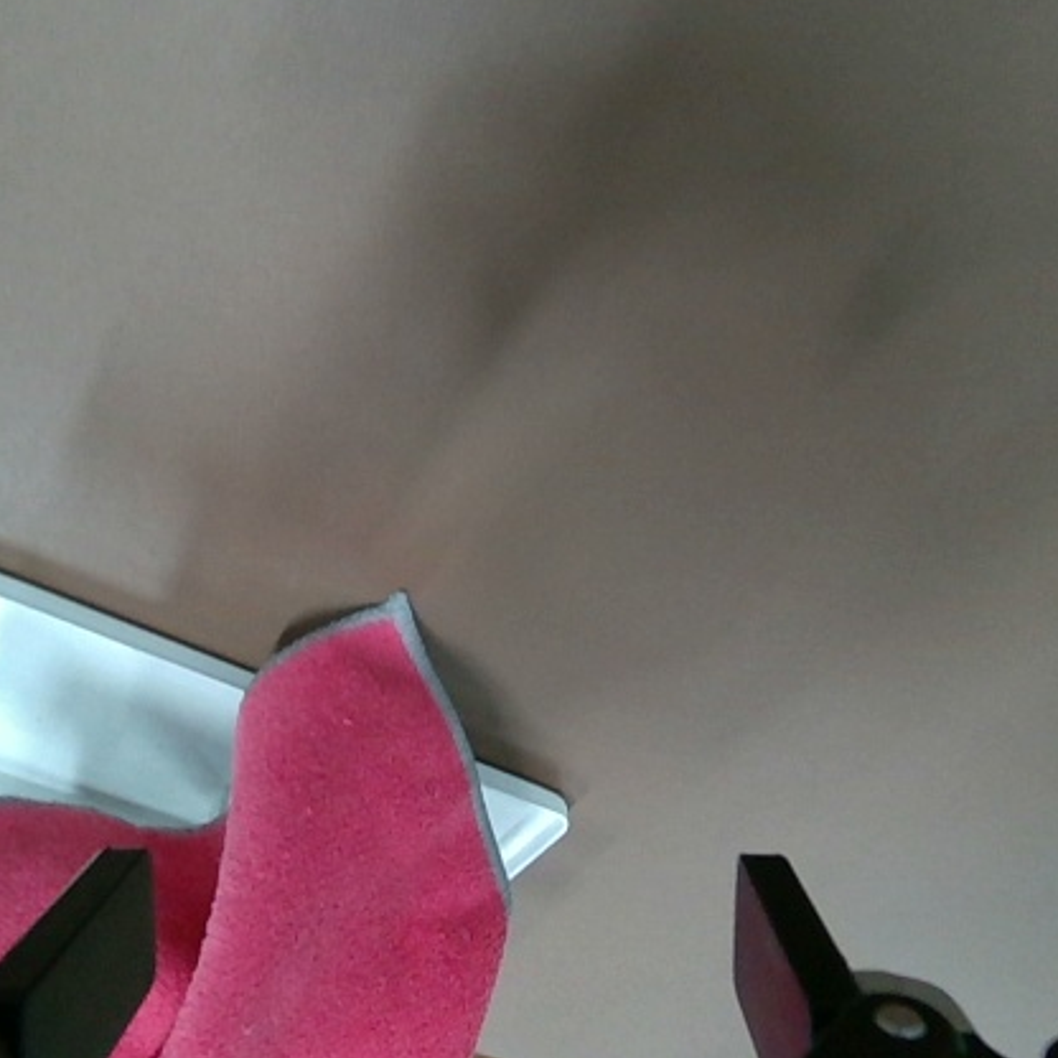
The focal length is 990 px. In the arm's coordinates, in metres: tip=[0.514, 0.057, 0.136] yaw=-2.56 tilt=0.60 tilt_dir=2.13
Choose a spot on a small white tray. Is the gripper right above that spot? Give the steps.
Small white tray: at (31, 693)
Spot straight below the gripper: (477, 393)
Error right in the image ≈ -0.164 m
Error up in the image ≈ -0.118 m
Image right, in the arm's axes = (cos(yaw), sin(yaw)) = (cos(-2.56), sin(-2.56)) = (-0.836, -0.549)
Image up, in the arm's axes = (-sin(yaw), cos(yaw)) = (0.549, -0.836)
Move = error right × image right + error up × image up = -0.164 × (-0.836, -0.549) + (-0.118) × (0.549, -0.836) = (0.072, 0.189) m
New position = tip + move = (0.514, 0.057) + (0.072, 0.189) = (0.586, 0.246) m
Length of the move = √(0.072² + 0.189²) = 0.202 m
Lined up (within 0.02 m)? 0.202 ≥ 0.02, so no
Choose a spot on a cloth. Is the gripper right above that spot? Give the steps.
Cloth: at (331, 919)
Spot straight below the gripper: (477, 393)
Error right in the image ≈ -0.047 m
Error up in the image ≈ -0.127 m
Image right, in the arm's axes = (cos(yaw), sin(yaw)) = (cos(-2.56), sin(-2.56)) = (-0.836, -0.549)
Image up, in the arm's axes = (-sin(yaw), cos(yaw)) = (0.549, -0.836)
Move = error right × image right + error up × image up = -0.047 × (-0.836, -0.549) + (-0.127) × (0.549, -0.836) = (-0.030, 0.132) m
New position = tip + move = (0.514, 0.057) + (-0.030, 0.132) = (0.484, 0.189) m
Length of the move = √((-0.030)² + 0.132²) = 0.135 m
Lined up (within 0.02 m)? 0.135 ≥ 0.02, so no
